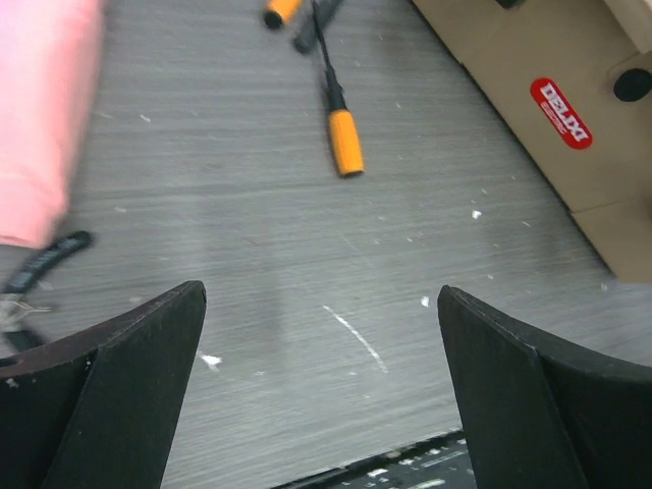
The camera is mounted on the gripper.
**Question:** Camera distance of the red label seen at x=559, y=112?
**Answer:** 14.1 inches

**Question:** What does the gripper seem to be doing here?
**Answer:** Possibly reaching for a tool

**Question:** How far are the red label seen at x=559, y=112 and the point at x=233, y=78 from each other?
**Answer:** 11.4 inches

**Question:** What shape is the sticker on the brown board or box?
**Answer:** It is a long oval with rounded ends.

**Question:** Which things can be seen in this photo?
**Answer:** There are orange and black tool handles, a pink item, a brown board or box with a sticker, and a dark object at the bottom edge, all on a scuffed grey surface.

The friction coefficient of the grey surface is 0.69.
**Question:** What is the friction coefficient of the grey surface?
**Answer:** 0.69

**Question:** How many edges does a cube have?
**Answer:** A cube has twelve edges.

